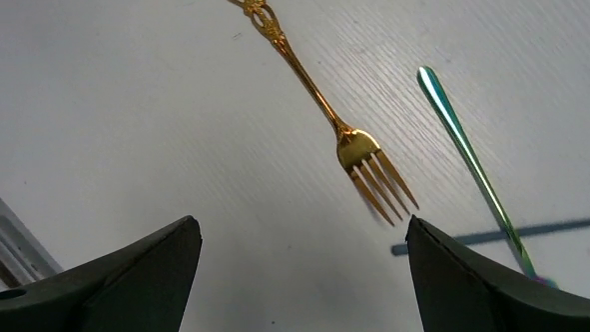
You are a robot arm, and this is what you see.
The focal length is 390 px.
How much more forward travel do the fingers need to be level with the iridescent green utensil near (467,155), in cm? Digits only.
8.9
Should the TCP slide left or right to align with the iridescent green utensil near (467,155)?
right
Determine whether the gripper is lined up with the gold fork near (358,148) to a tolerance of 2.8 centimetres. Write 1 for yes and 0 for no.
0
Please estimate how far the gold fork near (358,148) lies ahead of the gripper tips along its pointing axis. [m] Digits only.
0.096
